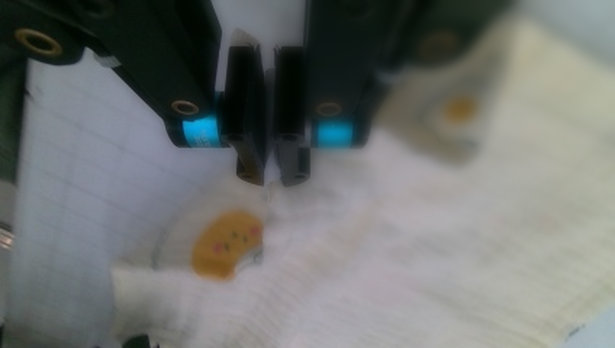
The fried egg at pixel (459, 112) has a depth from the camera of 12.3 centimeters.
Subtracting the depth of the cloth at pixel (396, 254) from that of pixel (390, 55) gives -13.0 centimeters.
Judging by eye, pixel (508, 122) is 14.7 centimeters from the camera.
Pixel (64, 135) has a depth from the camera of 17.1 centimeters.
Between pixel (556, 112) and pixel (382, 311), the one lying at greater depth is pixel (382, 311).
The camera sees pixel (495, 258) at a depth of 18.3 centimeters.
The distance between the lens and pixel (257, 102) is 8.5 centimeters.
